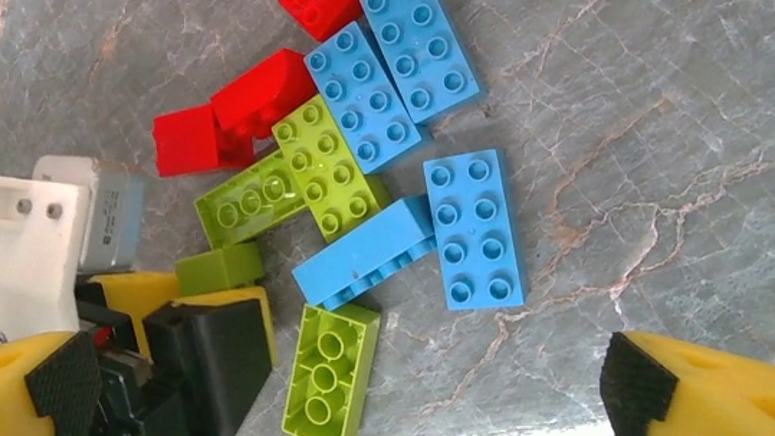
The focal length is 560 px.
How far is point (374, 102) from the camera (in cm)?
25.1
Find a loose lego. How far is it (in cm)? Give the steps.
Pixel: (370, 92)
Edges: (331, 38), (395, 156)
Span in pixels = sqrt((395 - 331)^2 + (156 - 38)^2) = 134 px
True span ≈ 6.2 cm
Depth = focal length * true span / span in pixels = 560 * 6.2 / 134 = 25.9 cm
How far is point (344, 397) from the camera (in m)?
0.27
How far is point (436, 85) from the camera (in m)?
0.24
